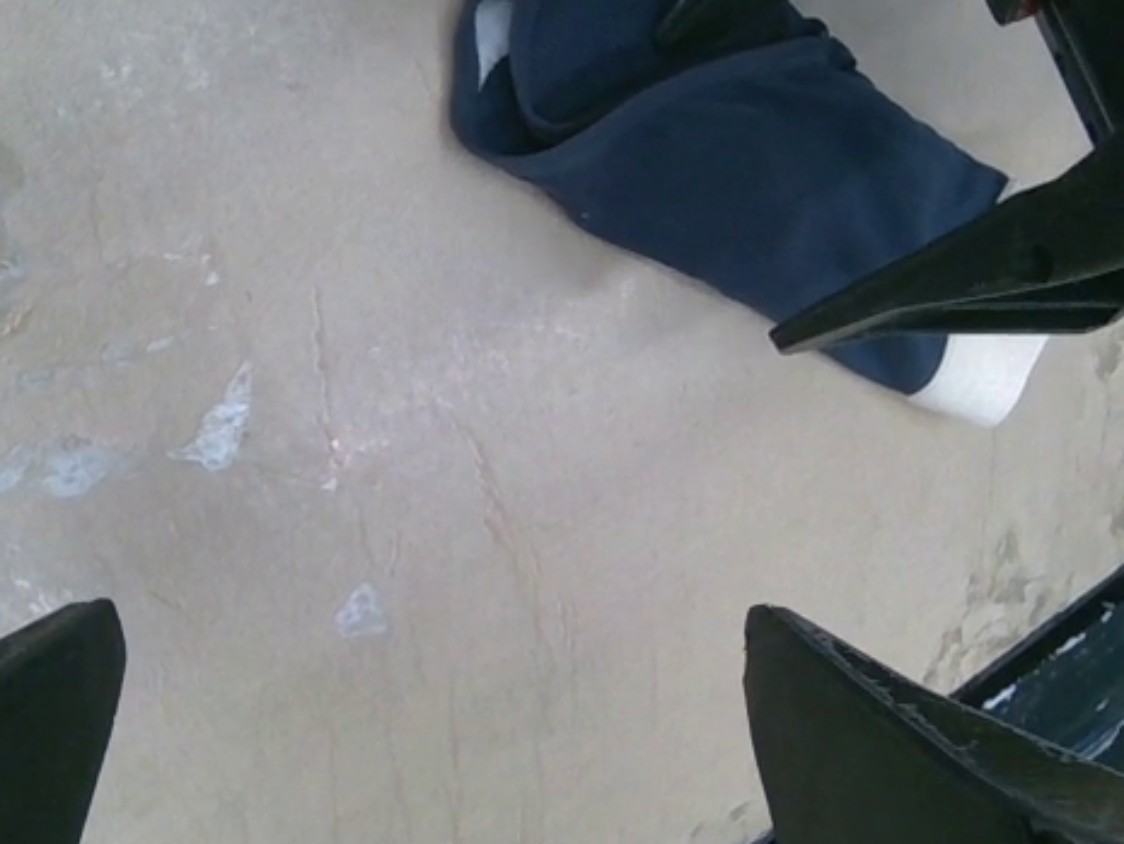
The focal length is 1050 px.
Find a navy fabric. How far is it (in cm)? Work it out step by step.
Location: (726, 155)
Opposite edges: (578, 221), (788, 7)
Apparent size = sqrt((788 - 578)**2 + (221 - 7)**2) = 300 px
Actual size ~ 8.4 cm
Distance from the camera = focal length * actual size / apparent size = 1050 * 8.4 / 300 = 29.4 cm
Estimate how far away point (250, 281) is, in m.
0.266
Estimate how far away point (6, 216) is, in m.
0.238
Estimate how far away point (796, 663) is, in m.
0.123
